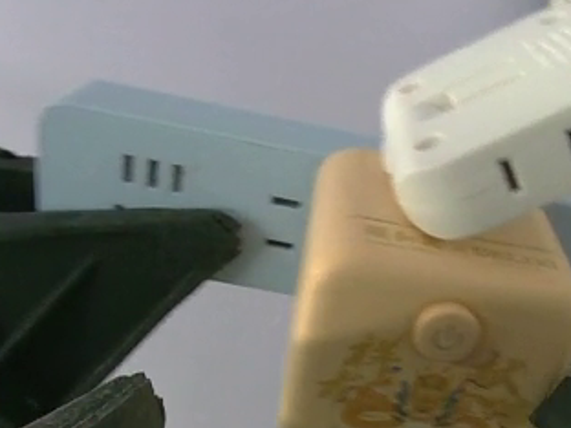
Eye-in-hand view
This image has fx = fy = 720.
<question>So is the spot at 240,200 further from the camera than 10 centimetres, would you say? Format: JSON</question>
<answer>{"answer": true}</answer>
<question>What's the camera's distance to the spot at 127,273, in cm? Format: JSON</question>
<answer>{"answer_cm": 19.5}</answer>
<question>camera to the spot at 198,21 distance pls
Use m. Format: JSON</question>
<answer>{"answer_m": 0.710}</answer>
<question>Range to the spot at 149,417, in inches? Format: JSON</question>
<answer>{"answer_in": 5.7}</answer>
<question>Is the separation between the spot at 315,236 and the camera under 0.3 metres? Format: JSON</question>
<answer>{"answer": true}</answer>
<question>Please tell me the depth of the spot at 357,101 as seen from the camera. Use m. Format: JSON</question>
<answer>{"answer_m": 0.718}</answer>
